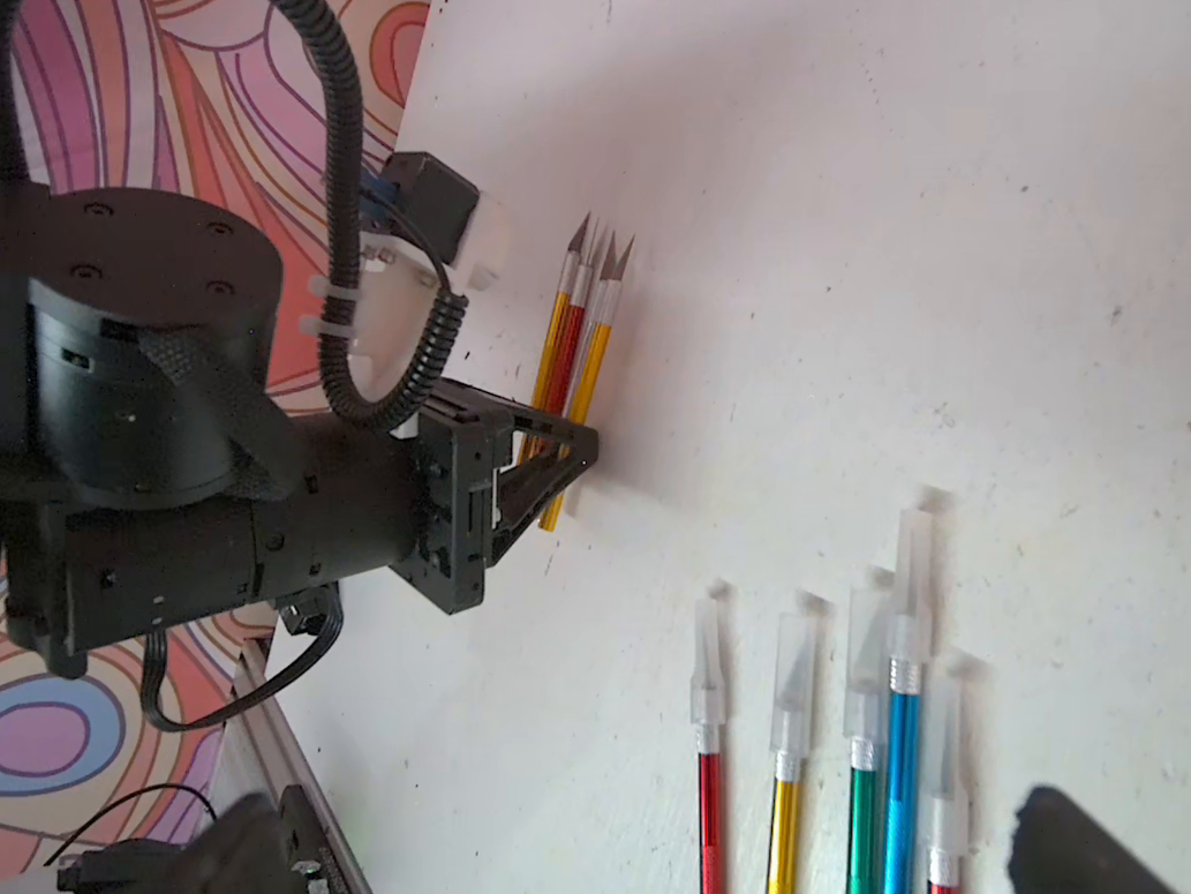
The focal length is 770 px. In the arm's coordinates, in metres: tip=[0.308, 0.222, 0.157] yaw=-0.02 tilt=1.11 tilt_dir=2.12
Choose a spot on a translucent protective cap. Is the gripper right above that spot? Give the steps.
Translucent protective cap: at (796, 677)
Where the gripper would land: (1102, 790)
Gap right in the picture ≈ -0.085 m
Gap up in the picture ≈ 0.027 m
Picture right, in the arm's axes = (cos(yaw), sin(yaw)) = (cos(-0.02), sin(-0.02)) = (1.000, -0.020)
Picture up, in the arm's axes = (-sin(yaw), cos(yaw)) = (0.020, 1.000)
Move = gap right · picture right + gap up · picture up = -0.085 · (1.000, -0.020) + 0.027 · (0.020, 1.000) = (-0.084, 0.029) m
Goal = tip + move = (0.308, 0.222) + (-0.084, 0.029) = (0.224, 0.251) m
Distance to move = √((-0.084)² + 0.029²) = 0.089 m
Lined up (within 0.02 m)? 0.089 ≥ 0.02, so no
